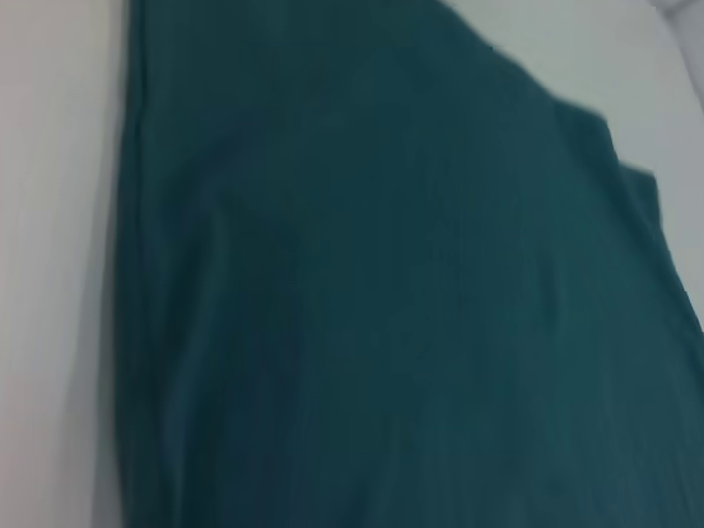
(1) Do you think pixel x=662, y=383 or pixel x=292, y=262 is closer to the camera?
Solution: pixel x=292, y=262
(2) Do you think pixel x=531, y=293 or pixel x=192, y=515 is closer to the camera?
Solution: pixel x=192, y=515
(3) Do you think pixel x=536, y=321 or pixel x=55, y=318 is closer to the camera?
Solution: pixel x=55, y=318
